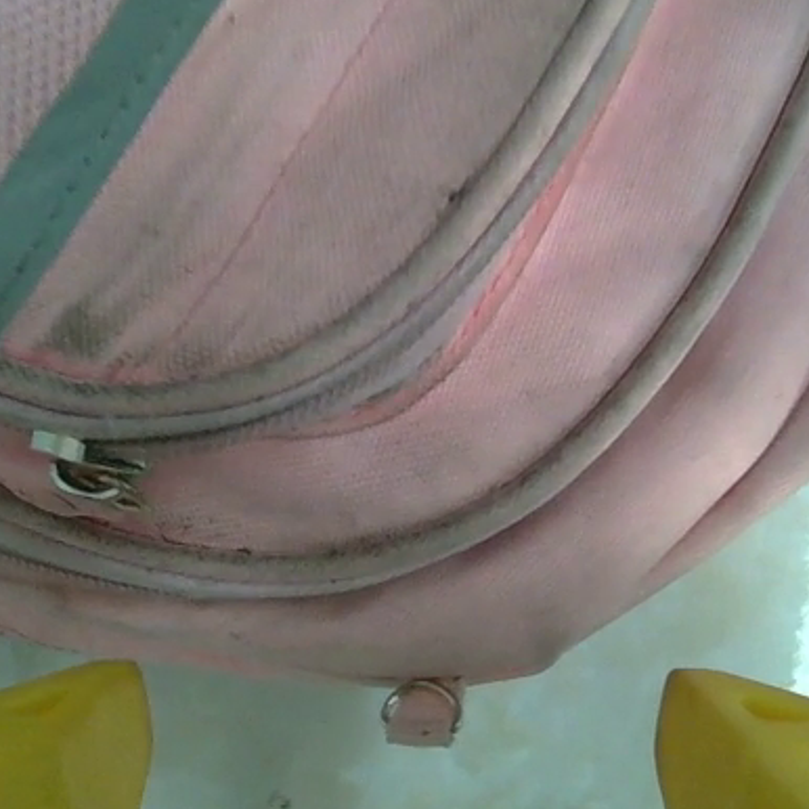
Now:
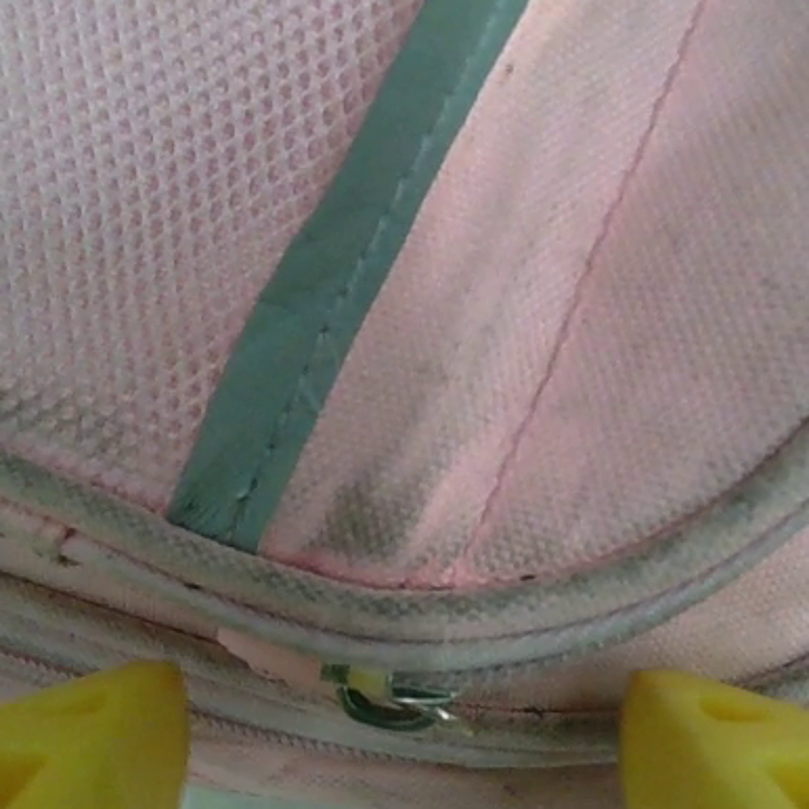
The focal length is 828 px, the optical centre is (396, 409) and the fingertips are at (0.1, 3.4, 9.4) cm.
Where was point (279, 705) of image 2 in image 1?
[42, 536]
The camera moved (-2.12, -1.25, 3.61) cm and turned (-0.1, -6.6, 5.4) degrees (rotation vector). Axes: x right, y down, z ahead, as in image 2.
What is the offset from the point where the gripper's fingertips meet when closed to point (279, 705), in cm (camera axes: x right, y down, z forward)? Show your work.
In image 1: (42, 536)
Lens distortion: small
Without the rotation = (42, 536) rotated by (0.1, 6.6, -5.4) degrees = (163, 557)
Shift in y = 557 - 705 = -148 px
Pixels from centre = 557 - 409 = 148 px
Depth = (focal length * move down - pixels from centre * move ahead) / shift = (828 * (-1.25) - 148 * 3.61) / (-148) = (-1035 - 534.28) / (-148) = -1569.28 / (-148) = 10.6 cm
Right of the camera = (x - centre x) * depth / focal length = (279 - 396) * 10.6 / 828 = -1.5 cm
Down from the camera = (y - centre y) * depth / focal length = (705 - 409) * 10.6 / 828 = 3.8 cm
From the fingertips = (right, down, depth) - fingertips = (-1.5, 3.8, 10.6) - (0.1, 3.4, 9.4) = (-1.6, 0.4, 1.2) cm
Is that point where the fingertips would close? maybe
